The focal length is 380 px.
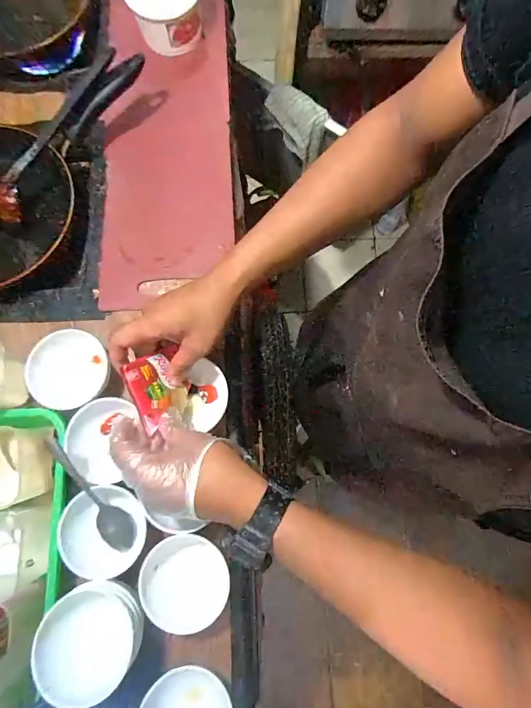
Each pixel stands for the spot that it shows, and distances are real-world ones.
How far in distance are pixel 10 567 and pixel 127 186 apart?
1.641ft

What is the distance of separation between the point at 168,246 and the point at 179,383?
0.691 ft

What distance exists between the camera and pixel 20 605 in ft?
1.310

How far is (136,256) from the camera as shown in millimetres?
509

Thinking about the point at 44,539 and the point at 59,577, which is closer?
the point at 59,577

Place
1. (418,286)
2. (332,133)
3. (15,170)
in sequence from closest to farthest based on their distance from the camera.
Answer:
(418,286)
(15,170)
(332,133)

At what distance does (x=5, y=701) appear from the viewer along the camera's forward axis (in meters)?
0.351

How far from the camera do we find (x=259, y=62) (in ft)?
5.514

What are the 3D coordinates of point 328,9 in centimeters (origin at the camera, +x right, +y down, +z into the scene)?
(12.1, -66.4, 72.8)

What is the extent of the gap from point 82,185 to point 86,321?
7.80 inches

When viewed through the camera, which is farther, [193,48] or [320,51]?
[320,51]

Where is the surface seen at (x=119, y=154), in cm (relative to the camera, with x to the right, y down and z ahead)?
(-20.9, -28.6, 54.1)

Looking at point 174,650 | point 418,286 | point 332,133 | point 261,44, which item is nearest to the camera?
point 418,286

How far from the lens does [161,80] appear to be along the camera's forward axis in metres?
0.566

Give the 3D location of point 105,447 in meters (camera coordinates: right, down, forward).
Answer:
(-0.196, 0.114, 0.462)

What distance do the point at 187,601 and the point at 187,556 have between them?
0.043 metres

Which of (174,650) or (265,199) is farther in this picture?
(265,199)

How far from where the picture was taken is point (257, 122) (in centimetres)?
85.7

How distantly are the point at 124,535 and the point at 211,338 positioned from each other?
24.6 cm

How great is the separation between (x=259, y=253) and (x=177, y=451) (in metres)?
0.213

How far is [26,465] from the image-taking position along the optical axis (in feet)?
1.429

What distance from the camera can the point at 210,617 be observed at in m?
0.390

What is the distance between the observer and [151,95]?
1.846 ft
